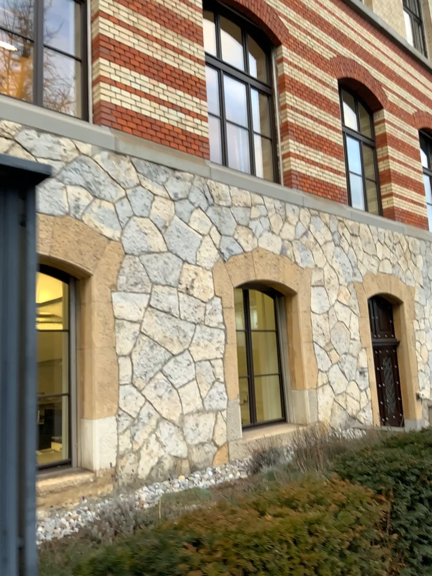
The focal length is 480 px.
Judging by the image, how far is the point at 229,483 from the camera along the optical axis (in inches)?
112

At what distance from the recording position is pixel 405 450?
242cm

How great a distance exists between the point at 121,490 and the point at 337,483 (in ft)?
9.83

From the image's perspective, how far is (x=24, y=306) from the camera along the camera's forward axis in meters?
1.34

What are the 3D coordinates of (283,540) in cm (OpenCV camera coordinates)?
(22, 84, 157)

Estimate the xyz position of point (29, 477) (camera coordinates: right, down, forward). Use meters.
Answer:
(-0.51, 0.53, 1.31)

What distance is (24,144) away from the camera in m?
4.36

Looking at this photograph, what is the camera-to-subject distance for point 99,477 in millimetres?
4438

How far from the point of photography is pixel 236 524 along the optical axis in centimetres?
158

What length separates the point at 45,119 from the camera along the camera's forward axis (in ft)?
15.1

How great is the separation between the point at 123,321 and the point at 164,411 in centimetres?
103

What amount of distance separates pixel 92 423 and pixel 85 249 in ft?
5.48

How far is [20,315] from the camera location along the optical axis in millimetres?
1332

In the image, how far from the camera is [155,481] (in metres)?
4.60

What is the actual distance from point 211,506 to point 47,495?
2.99 meters

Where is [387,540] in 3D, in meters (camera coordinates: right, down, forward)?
(0.71, 1.07, 1.98)

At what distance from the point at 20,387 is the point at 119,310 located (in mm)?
3511
